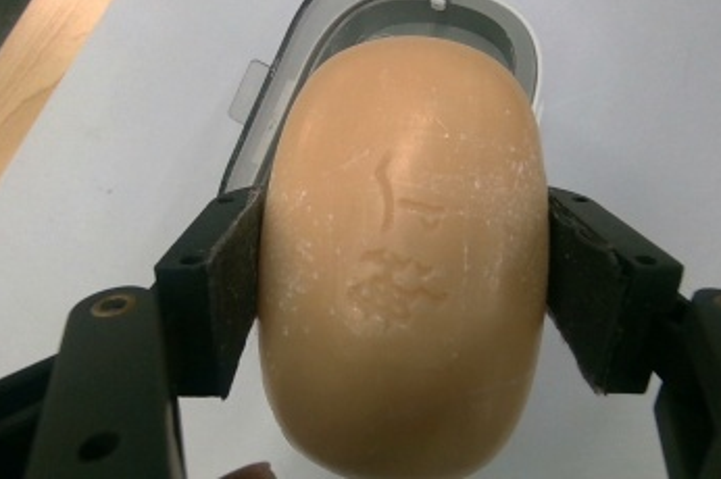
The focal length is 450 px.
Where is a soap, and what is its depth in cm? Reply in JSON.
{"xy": [403, 257], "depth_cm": 7.8}
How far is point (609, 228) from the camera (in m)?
0.085
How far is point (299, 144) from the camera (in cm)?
9.0
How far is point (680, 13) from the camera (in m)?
0.189
